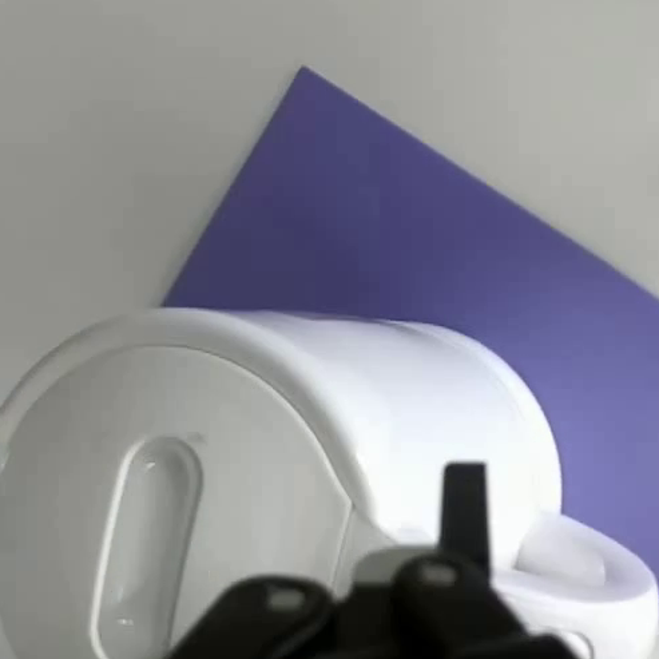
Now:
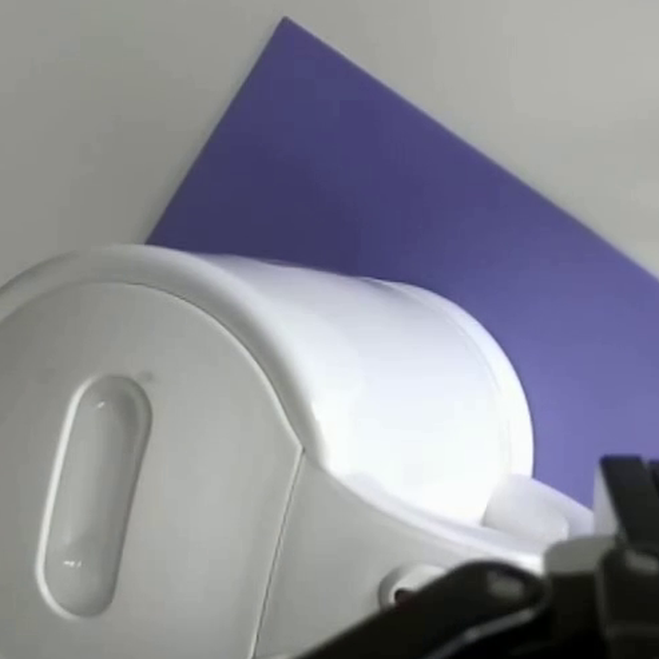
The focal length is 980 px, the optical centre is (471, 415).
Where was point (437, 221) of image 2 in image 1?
[459, 262]
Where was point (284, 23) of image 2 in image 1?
[302, 72]
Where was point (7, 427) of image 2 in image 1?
[58, 489]
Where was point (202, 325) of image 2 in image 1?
[249, 385]
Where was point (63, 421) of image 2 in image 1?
[114, 483]
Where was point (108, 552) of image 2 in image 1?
[161, 610]
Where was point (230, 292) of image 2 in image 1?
[274, 352]
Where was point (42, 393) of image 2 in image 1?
[92, 456]
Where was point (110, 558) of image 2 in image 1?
[163, 615]
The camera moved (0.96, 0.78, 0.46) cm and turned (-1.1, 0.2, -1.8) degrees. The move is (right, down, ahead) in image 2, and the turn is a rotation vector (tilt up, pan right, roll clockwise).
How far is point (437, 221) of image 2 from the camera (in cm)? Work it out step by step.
Same point in image 1: (459, 262)
Lens distortion: small
With the camera's turn undone = (459, 262) rotated by (1.1, -0.2, 1.8) degrees = (461, 242)
Parallax in x = 461 - 437 = 24 px
Pixels from centre = 461 - 471 = -10 px
Depth = (focal length * move right - pixels from centre * move ahead) / parallax = (980 * 0.96 - (-10) * 0.46) / 24 = (940.8 - (-4.6)) / 24 = 945.4 / 24 = 39.4 cm
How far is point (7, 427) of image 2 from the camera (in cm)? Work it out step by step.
Same point in image 1: (58, 489)
Lens distortion: small
With the camera's turn undone = (58, 489) rotated by (1.1, -0.2, 1.8) degrees = (53, 457)
Parallax in x = 53 - 7 = 46 px
Pixels from centre = 53 - 471 = -418 px
Depth = (focal length * move right - pixels from centre * move ahead) / parallax = (980 * 0.96 - (-418) * 0.46) / 46 = (940.8 - (-192.28)) / 46 = 1133.08 / 46 = 24.6 cm
